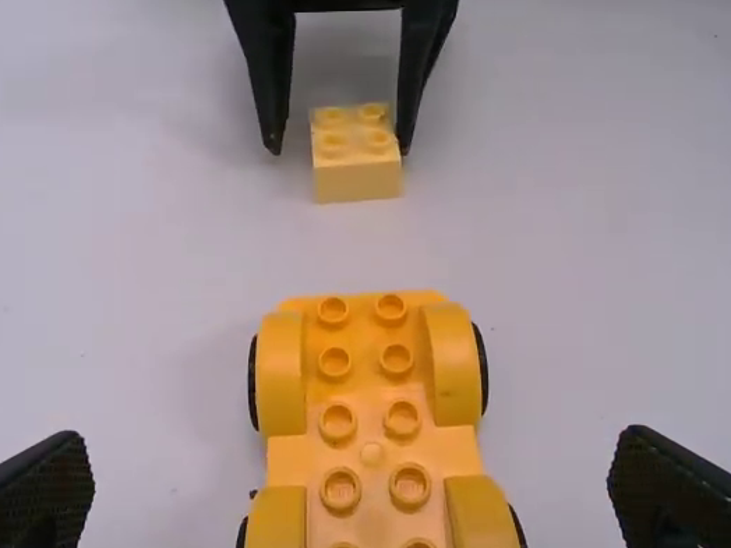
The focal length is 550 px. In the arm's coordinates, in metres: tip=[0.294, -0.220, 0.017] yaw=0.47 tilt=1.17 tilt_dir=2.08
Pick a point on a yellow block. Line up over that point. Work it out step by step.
Yellow block: at (357, 162)
Where the gripper would land: (364, 511)
Offset right in the picture ≈ 0.000 m
Offset up in the picture ≈ 0.119 m
Picture right, in the arm's axes = (cos(yaw), sin(yaw)) = (cos(0.47), sin(0.47)) = (0.892, 0.453)
Picture up, in the arm's axes = (-sin(yaw), cos(yaw)) = (-0.453, 0.892)
Move = offset right × picture right + offset up × picture up = 0.000 × (0.892, 0.453) + 0.119 × (-0.453, 0.892) = (-0.054, 0.106) m
New position = tip + move = (0.294, -0.220) + (-0.054, 0.106) = (0.240, -0.114) m
Distance to move = √((-0.054)² + 0.106²) = 0.119 m
Already lined up (within 0.02 m)? 0.119 ≥ 0.02, so no
